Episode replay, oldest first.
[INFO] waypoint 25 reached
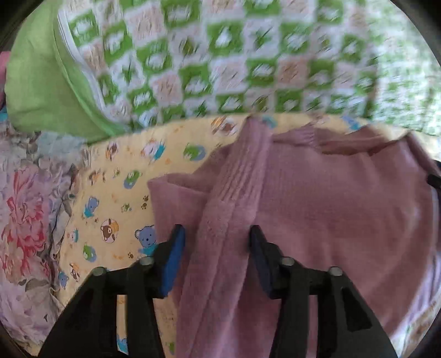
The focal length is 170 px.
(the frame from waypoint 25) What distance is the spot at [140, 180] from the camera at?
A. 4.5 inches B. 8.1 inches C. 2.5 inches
B.
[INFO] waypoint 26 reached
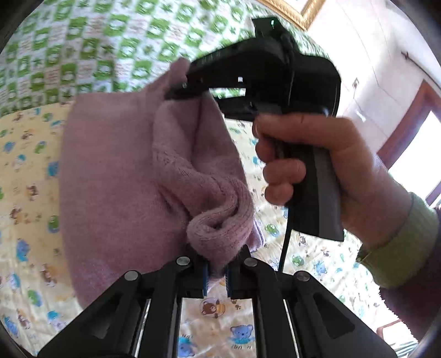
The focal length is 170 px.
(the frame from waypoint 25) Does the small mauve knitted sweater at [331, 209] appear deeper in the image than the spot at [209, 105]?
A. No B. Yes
A.
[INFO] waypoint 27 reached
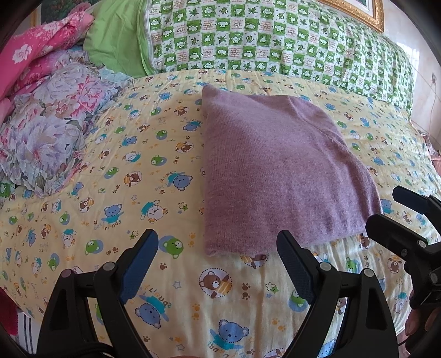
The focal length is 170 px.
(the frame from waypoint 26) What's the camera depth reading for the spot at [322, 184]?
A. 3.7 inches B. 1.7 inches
A.
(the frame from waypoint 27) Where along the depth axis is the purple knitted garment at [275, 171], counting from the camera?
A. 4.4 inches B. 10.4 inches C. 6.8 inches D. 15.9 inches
C.
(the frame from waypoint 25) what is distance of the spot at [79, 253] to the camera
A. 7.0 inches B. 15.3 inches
A.
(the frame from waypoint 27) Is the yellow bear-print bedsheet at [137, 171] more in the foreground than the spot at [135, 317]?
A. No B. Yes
A.
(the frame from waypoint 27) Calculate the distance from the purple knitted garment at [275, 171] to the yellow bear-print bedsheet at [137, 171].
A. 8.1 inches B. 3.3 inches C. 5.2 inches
A.
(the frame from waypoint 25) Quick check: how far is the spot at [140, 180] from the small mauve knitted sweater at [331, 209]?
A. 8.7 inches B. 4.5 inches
A.
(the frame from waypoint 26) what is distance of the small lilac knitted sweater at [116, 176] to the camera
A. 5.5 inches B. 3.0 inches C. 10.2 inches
A.
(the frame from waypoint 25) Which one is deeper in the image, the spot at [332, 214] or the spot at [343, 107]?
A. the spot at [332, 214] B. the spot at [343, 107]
B.
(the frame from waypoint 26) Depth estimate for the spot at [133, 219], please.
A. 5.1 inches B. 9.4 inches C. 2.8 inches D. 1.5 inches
A.
